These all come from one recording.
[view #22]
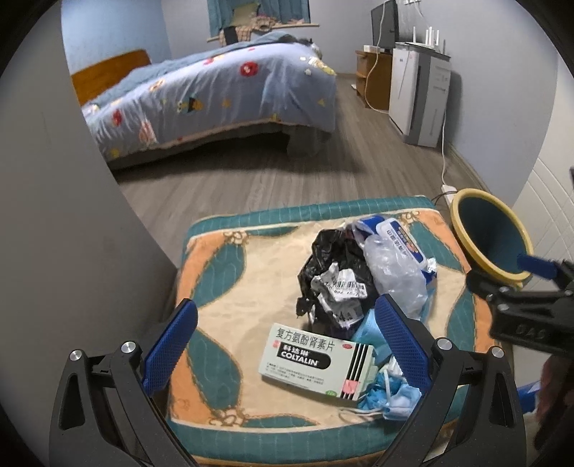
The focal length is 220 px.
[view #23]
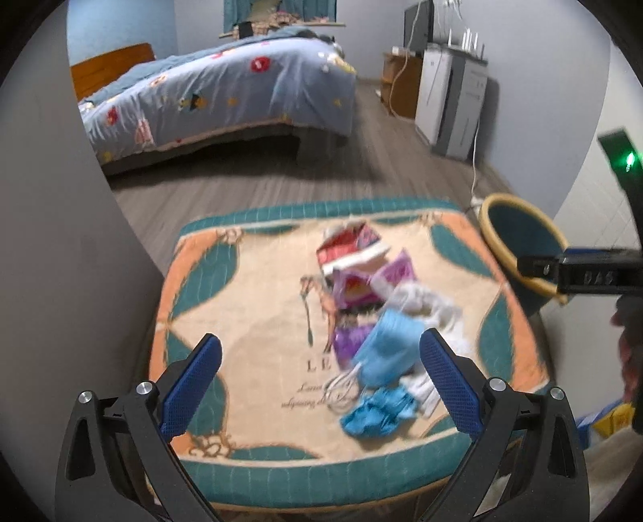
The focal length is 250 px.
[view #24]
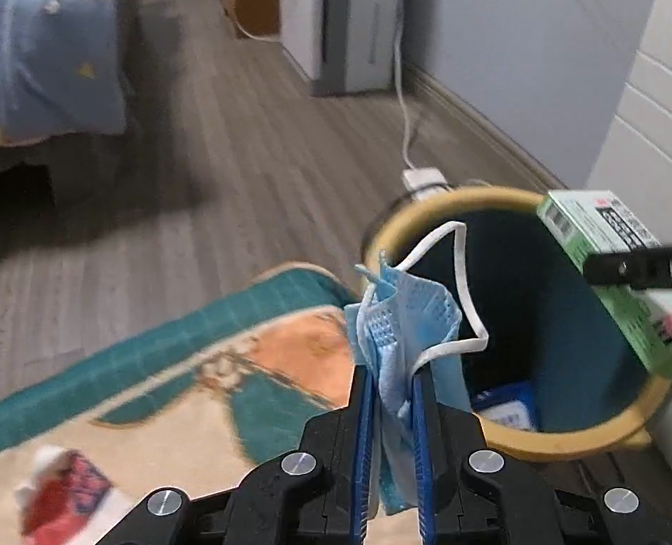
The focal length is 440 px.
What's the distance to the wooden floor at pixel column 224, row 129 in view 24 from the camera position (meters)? 1.007 m
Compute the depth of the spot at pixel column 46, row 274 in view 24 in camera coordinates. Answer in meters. 0.686 m
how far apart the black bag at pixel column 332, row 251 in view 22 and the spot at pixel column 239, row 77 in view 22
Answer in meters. 0.861 m
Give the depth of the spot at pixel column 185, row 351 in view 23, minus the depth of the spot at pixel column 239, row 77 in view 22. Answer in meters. -0.483 m
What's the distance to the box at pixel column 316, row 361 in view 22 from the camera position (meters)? 0.226 m
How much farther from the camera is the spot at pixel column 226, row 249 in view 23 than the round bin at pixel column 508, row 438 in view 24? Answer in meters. 0.121 m
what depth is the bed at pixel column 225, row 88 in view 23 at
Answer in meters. 0.729 m
